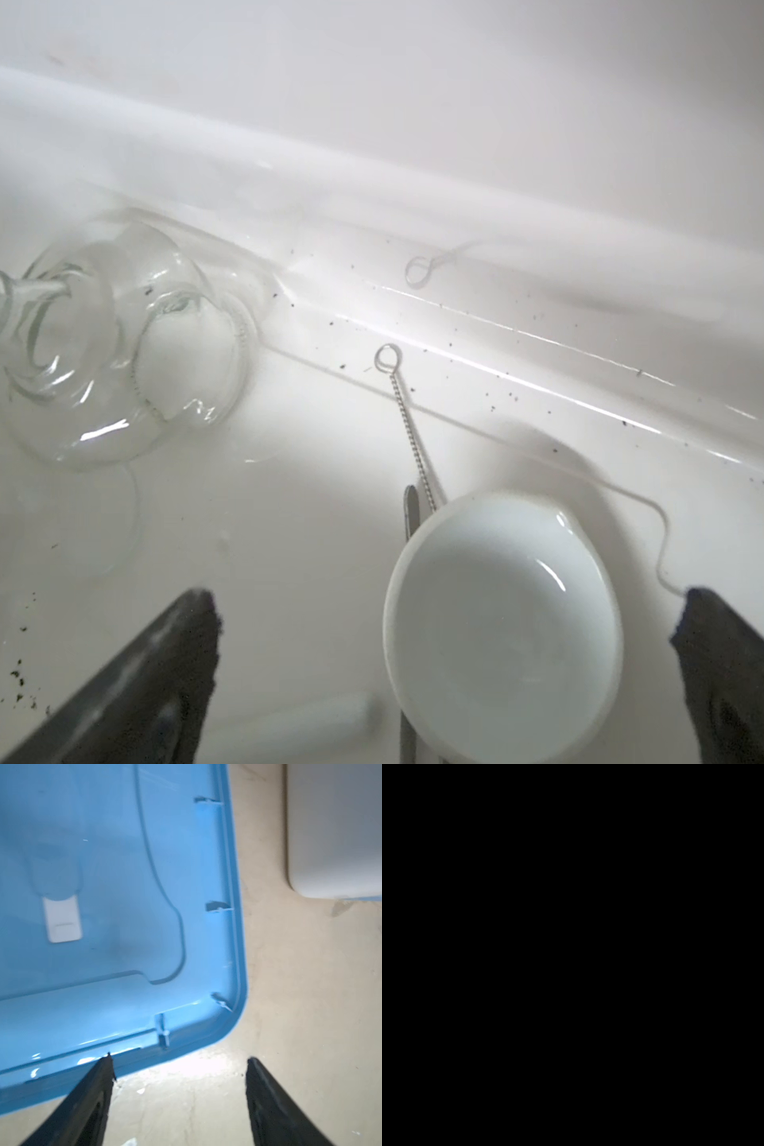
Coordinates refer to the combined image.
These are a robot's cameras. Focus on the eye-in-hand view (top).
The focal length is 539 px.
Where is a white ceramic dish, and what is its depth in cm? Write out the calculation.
Position in the image: (502, 629)
Edge pixels: (390, 684), (612, 583)
Span in the image = √((612 − 390)² + (684 − 583)²) = 244 px
Real span ≈ 6.8 cm
Depth = focal length × real span ÷ span in the image = 539 × 6.8 ÷ 244 = 15.0 cm
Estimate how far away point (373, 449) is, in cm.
19.1
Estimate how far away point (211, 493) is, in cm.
20.5
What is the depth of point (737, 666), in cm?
7.7
